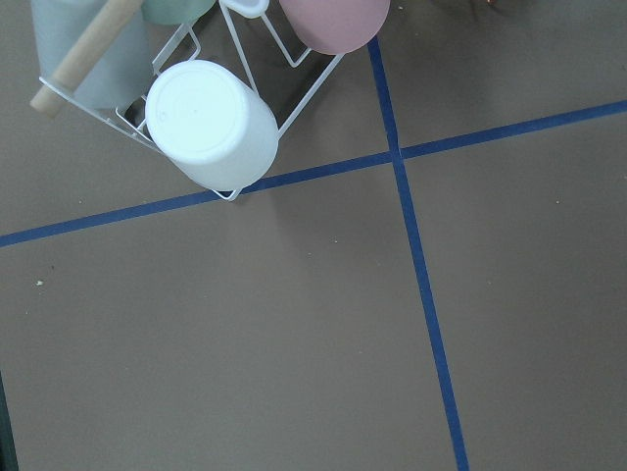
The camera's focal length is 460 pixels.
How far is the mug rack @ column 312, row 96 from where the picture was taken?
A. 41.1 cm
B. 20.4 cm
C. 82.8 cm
A
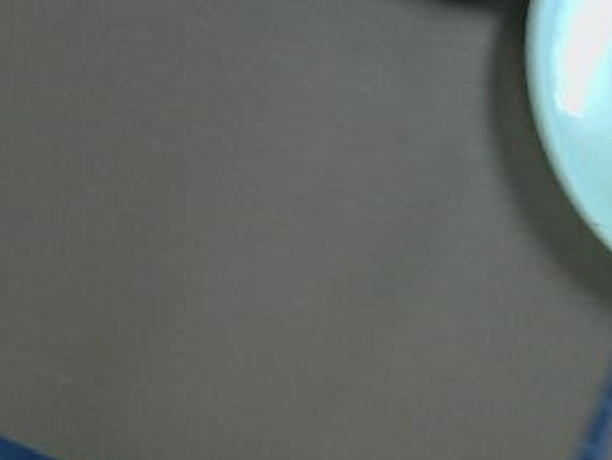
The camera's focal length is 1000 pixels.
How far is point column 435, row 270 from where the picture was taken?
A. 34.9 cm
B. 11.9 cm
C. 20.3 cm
A
